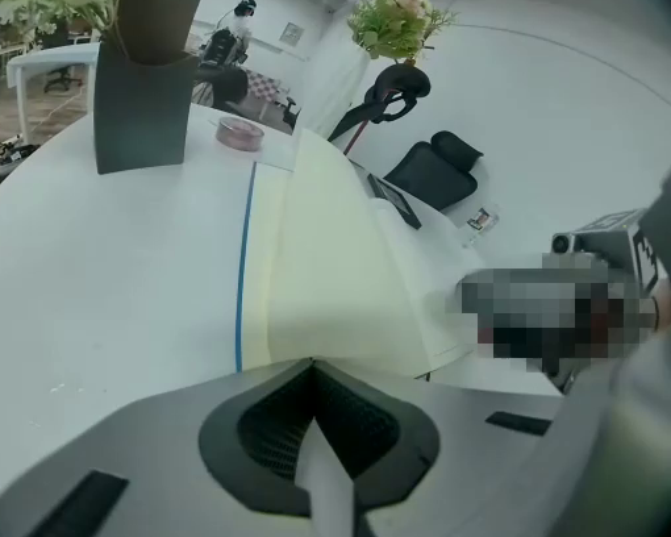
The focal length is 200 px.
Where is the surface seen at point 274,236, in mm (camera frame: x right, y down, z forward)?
(-52, -27, 161)

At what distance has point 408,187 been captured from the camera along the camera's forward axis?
1.131 m

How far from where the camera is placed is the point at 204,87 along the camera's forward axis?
0.758m

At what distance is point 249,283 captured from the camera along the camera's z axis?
0.124 meters

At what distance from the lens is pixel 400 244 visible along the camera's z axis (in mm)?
276

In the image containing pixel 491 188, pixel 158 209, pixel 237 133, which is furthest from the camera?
pixel 491 188

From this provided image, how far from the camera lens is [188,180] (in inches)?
5.46

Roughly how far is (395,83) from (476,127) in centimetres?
98.8

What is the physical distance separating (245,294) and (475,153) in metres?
1.299

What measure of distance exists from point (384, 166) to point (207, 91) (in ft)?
4.670

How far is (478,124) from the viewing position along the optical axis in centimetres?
90.8

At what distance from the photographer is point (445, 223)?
73.3 cm

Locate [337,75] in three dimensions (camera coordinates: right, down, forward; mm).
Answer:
(11, -293, 225)

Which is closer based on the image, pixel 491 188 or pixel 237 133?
pixel 237 133

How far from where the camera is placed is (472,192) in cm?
88.7

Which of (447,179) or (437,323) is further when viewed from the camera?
(447,179)

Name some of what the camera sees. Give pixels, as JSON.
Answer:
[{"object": "notebook", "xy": [319, 249]}]

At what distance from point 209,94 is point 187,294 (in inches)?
57.35
